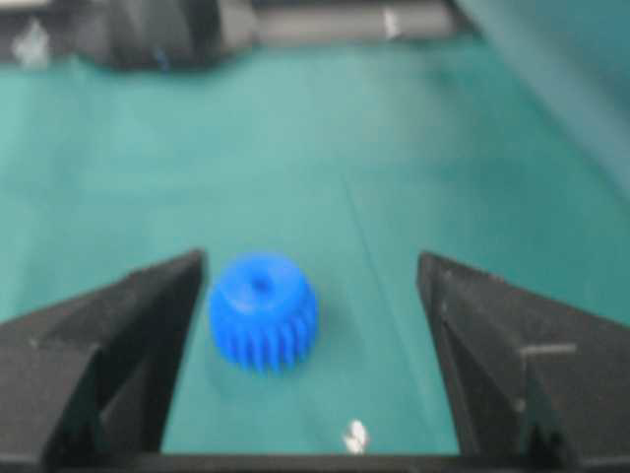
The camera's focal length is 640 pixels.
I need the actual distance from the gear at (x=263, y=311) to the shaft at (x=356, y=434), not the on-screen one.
about 8.9 cm
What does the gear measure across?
about 6.5 cm
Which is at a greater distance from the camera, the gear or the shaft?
the gear
